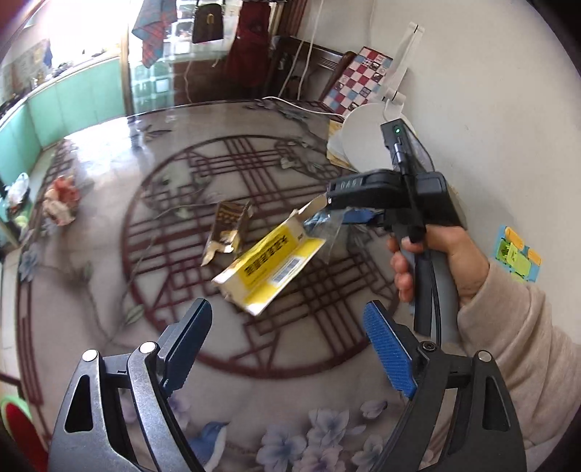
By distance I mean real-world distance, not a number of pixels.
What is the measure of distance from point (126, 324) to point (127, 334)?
1.2 cm

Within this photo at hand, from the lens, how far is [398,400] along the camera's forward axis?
195 millimetres

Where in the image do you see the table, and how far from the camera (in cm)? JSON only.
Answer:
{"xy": [109, 291], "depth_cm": 19.7}

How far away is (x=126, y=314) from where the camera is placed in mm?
191

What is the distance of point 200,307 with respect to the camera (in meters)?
0.103

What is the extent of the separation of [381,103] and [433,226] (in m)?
0.337

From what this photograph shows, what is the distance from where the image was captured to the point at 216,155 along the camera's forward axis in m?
0.367

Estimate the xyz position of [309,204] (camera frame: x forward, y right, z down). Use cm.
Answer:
(26.0, 2.7, -4.0)

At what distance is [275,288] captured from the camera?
0.210m

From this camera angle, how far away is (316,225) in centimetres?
27.0

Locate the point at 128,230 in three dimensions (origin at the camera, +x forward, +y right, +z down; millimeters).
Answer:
(247, -215, -11)

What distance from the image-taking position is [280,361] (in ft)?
0.679

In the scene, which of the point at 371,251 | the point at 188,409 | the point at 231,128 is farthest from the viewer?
the point at 231,128

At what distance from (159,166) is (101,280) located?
0.217 meters

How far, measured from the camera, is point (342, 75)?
0.554m

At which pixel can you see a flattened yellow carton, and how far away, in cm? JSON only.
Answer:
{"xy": [271, 263], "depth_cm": 22.7}

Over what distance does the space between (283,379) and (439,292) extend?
16.9 centimetres

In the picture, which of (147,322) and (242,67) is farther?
(242,67)

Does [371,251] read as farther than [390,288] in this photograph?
Yes
